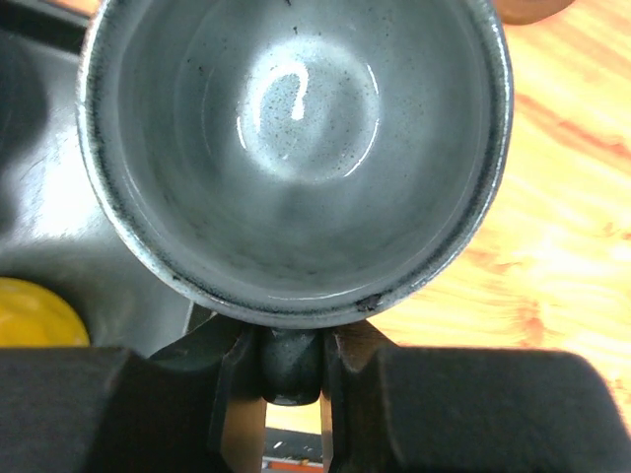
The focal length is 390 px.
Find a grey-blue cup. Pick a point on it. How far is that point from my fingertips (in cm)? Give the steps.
Where the fingertips would meet: at (296, 284), depth: about 14.9 cm
Grey-blue cup: at (294, 158), depth: about 11.4 cm
Forward = object depth - fingertip depth = 11.4 - 14.9 = -3.5 cm
Right of the fingertips: about 0.1 cm
Down from the fingertips: about -4.2 cm
Total distance = sqrt(forward^2 + right^2 + down^2) = sqrt((-3.5)^2 + 0.1^2 + (-4.2)^2) = 5.5 cm
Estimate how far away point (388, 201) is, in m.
0.104
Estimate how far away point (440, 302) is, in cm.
26.3
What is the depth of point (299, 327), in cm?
8.4
